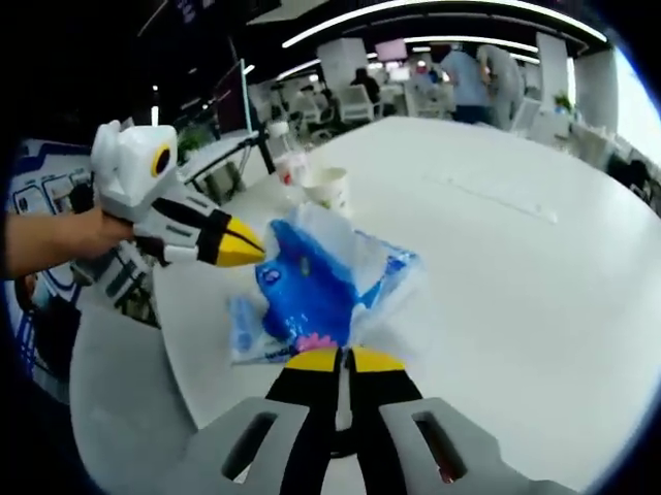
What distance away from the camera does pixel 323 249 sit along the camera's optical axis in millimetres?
165

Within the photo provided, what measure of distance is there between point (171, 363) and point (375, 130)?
0.942m

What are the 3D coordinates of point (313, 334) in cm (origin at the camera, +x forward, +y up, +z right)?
(14.7, -5.9, -1.9)

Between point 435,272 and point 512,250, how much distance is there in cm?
13.2

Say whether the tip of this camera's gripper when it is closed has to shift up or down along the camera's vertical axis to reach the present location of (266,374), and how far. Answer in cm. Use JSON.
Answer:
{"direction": "down", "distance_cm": 8.2}

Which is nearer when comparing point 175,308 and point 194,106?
point 175,308

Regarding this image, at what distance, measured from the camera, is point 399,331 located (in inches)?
8.42

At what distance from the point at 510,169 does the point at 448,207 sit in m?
0.276

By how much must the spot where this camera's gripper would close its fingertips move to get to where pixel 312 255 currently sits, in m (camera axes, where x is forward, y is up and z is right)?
(0.042, 0.052, -0.033)

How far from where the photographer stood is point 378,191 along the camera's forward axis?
16.52 inches

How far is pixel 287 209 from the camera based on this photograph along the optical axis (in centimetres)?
44.6

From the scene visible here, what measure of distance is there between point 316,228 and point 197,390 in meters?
0.259

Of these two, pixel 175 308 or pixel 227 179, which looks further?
pixel 227 179

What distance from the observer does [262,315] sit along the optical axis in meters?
0.258

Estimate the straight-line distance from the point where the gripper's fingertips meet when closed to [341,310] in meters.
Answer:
0.023

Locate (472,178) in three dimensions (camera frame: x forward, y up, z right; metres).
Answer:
(0.389, 0.154, 0.283)

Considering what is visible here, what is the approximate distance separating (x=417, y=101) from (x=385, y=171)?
324.1cm

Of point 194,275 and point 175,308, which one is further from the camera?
point 194,275

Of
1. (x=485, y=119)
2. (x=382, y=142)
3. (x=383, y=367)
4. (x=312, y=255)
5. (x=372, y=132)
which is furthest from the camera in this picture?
(x=485, y=119)

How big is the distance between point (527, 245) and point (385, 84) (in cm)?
359.0

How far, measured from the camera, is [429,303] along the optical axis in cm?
22.8

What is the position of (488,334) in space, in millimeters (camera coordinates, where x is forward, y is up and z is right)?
(180, -88, 156)

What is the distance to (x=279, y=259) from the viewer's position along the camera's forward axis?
0.628ft

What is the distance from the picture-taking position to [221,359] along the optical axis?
8.94 inches

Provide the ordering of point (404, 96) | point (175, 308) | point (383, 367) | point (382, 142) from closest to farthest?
1. point (383, 367)
2. point (175, 308)
3. point (382, 142)
4. point (404, 96)

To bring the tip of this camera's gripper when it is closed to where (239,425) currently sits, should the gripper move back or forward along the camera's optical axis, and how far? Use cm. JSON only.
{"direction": "back", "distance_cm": 8.3}

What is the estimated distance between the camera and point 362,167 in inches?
20.44
